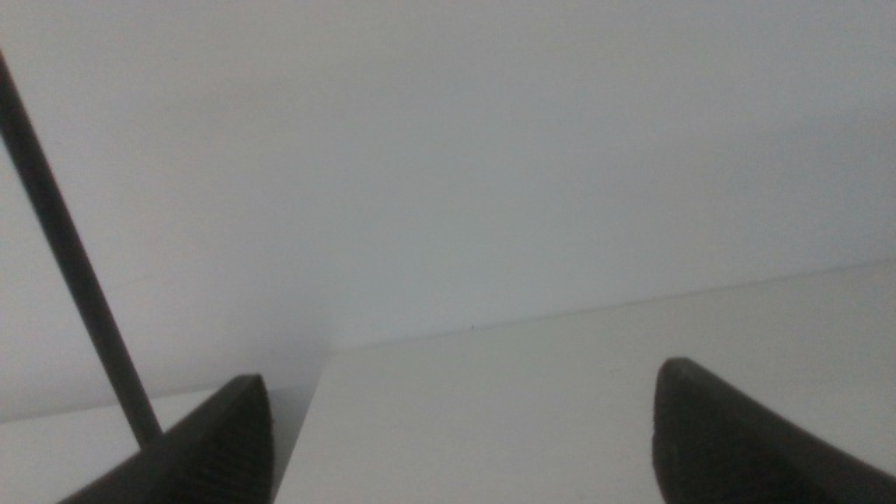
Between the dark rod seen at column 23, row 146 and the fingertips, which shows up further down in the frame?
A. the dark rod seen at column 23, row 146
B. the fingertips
B
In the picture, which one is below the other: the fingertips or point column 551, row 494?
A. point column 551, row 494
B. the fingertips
A
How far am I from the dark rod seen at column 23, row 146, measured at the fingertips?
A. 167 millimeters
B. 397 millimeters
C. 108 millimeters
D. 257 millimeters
B
